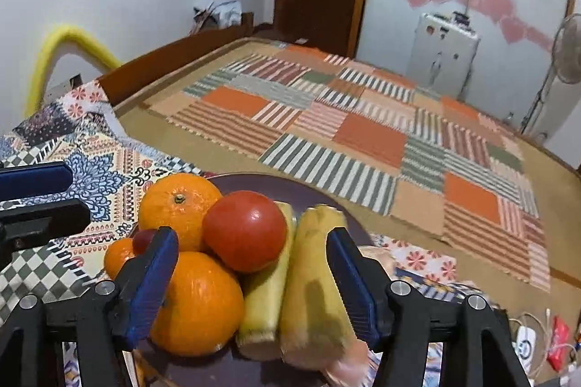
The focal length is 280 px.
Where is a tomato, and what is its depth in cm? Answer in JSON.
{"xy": [244, 226], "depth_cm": 15.0}
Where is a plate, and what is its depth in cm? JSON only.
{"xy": [224, 379], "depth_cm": 13.2}
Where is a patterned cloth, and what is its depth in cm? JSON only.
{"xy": [340, 124], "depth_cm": 71.4}
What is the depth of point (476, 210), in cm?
48.8
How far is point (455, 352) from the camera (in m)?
0.051
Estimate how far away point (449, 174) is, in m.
0.580
